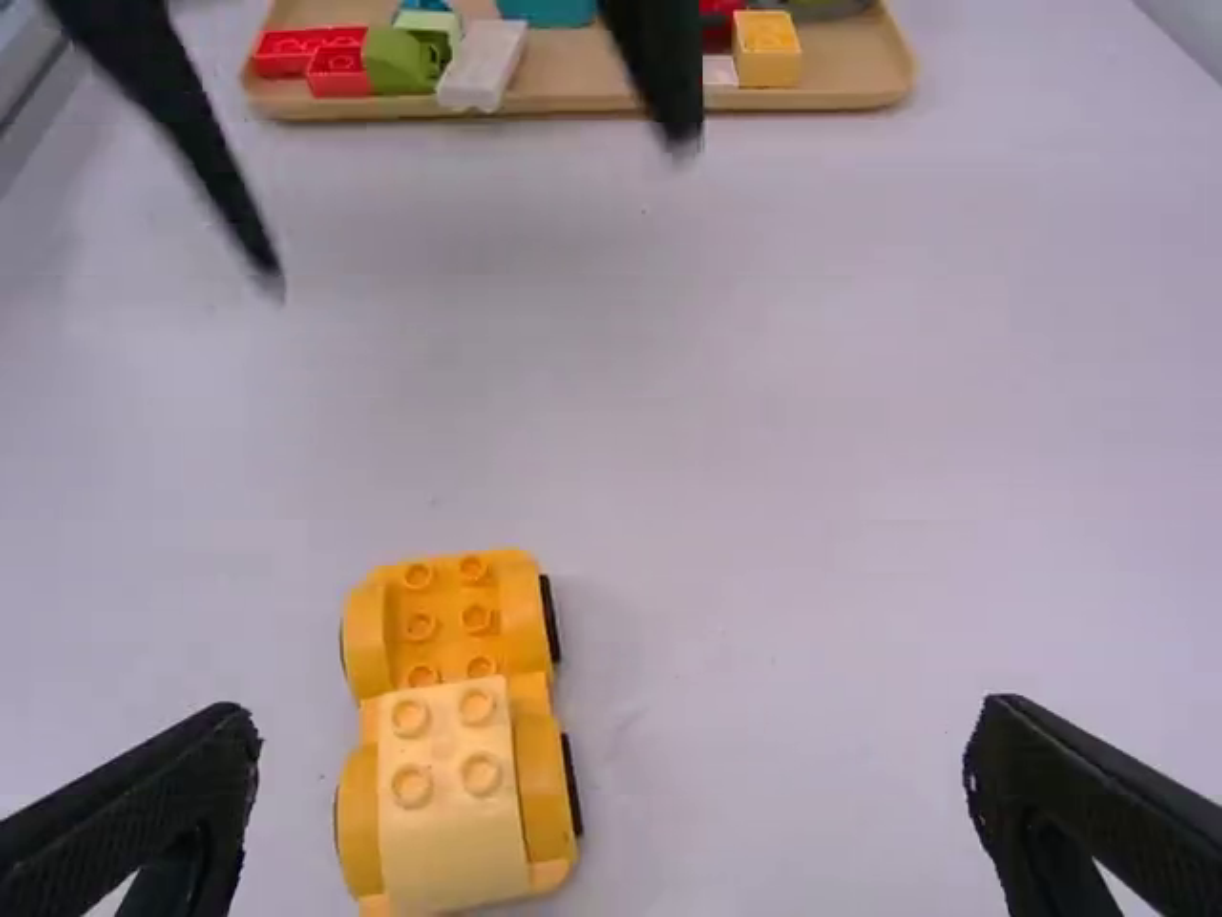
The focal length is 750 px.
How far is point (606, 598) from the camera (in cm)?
24.2
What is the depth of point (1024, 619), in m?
0.238
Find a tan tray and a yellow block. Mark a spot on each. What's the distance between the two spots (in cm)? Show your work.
Tan tray: at (860, 79), depth ~ 42.6 cm
Yellow block: at (768, 50), depth ~ 39.9 cm
Difference across the image ~ 5.8 cm
Depth difference = 42.6 - 39.9 = 2.7 cm
Straight-line distance = sqrt(difference across the image**2 + depth difference**2) = sqrt(5.8**2 + 2.7**2) = 6.4 cm
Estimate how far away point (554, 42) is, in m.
0.451
